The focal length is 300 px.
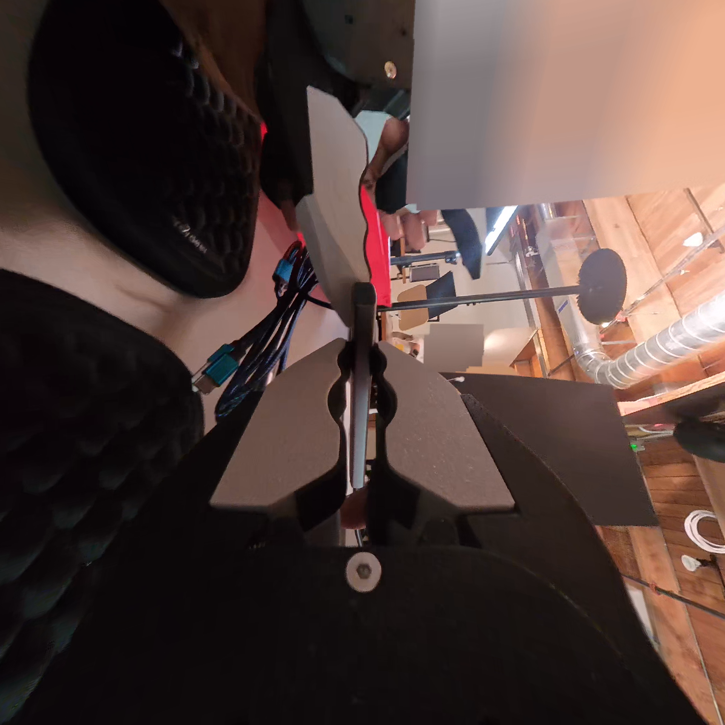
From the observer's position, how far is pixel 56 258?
113mm

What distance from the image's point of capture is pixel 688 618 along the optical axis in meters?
3.021

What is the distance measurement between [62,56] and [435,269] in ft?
11.278

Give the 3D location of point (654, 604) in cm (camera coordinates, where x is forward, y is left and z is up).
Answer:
(312.4, -300.3, -248.4)

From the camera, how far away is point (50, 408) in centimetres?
9.3

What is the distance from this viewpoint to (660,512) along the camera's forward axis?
3.308m

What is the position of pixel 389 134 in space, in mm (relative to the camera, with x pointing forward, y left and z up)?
(163, -15, 122)

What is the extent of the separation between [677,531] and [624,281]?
3292 mm

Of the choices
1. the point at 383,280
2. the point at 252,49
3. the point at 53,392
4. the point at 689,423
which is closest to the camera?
the point at 53,392

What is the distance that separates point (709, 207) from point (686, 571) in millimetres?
3450

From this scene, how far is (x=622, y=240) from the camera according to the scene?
131.16 inches

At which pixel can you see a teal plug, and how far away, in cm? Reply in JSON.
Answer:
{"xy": [221, 367], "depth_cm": 14.3}

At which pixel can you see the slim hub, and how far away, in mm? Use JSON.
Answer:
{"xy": [361, 412], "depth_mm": 148}

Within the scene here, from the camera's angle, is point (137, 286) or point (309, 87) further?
point (137, 286)

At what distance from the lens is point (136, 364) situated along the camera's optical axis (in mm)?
123

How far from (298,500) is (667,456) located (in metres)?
4.576

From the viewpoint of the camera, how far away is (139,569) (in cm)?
5.3

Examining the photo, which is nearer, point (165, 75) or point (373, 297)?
point (373, 297)

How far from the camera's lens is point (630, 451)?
634 millimetres
